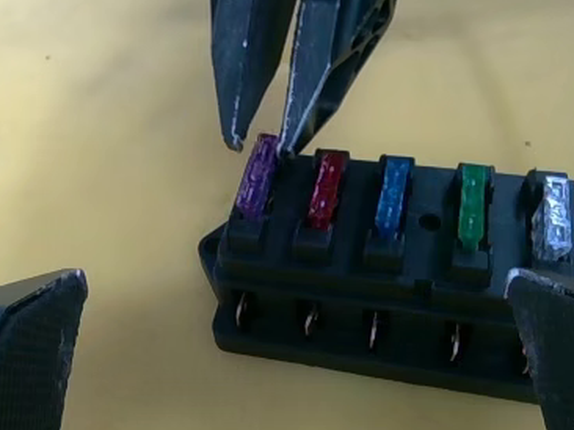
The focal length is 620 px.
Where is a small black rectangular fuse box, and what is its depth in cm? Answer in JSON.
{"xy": [364, 266], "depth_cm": 13.7}
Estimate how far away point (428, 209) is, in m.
0.144
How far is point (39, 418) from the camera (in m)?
0.082
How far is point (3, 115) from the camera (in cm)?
21.9
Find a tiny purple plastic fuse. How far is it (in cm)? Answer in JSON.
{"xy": [256, 185], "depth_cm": 14.8}
